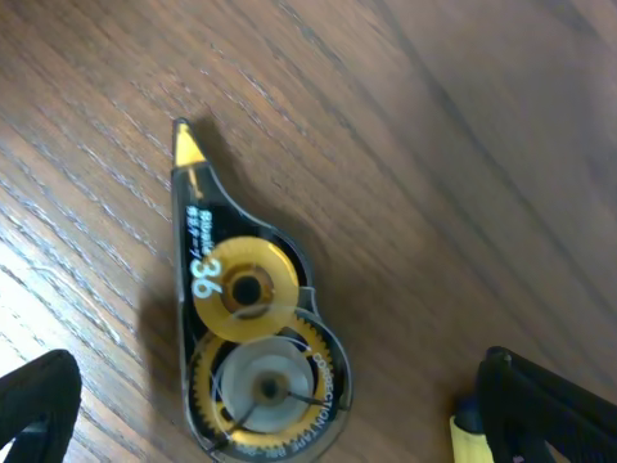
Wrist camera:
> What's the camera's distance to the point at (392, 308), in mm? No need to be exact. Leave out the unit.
138
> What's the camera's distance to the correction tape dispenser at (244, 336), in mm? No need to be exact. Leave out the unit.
114
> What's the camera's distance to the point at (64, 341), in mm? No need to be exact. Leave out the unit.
113
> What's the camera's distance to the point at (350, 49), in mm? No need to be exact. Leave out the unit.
134
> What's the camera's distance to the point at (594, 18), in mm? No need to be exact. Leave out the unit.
156
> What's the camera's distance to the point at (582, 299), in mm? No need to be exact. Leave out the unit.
155
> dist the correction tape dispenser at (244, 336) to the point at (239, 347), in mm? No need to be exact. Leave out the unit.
4
